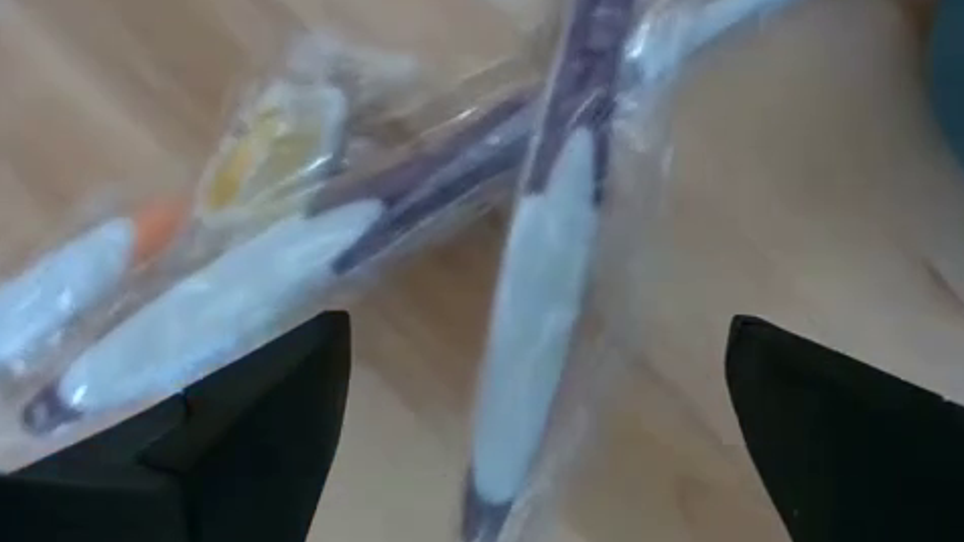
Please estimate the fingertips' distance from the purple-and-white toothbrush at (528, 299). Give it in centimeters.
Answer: 0.7 centimeters.
